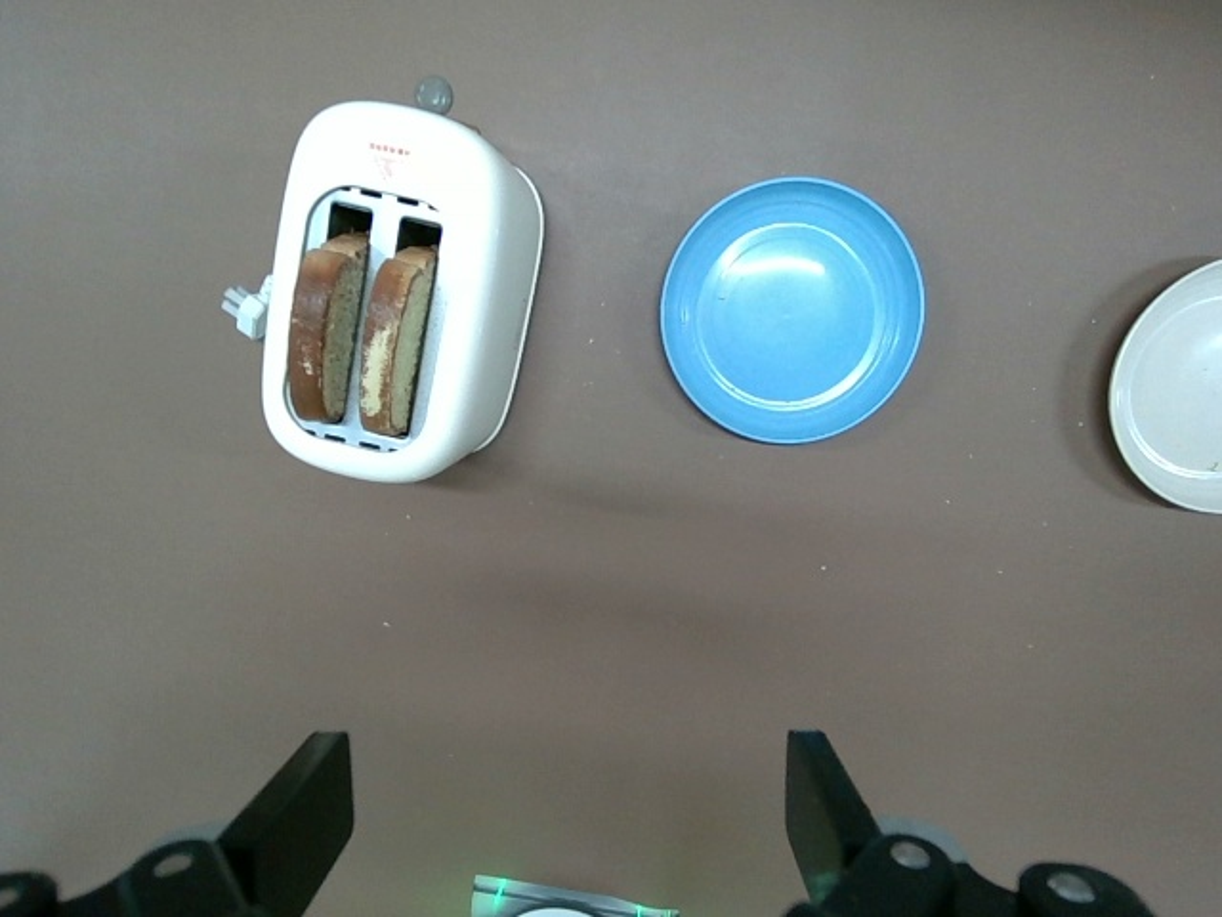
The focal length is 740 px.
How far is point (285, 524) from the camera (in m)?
0.635
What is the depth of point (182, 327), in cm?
60.6
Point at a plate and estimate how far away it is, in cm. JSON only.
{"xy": [795, 291], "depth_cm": 57.1}
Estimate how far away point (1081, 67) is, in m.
0.540
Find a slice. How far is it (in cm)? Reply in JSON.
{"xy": [329, 277], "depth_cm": 37.5}
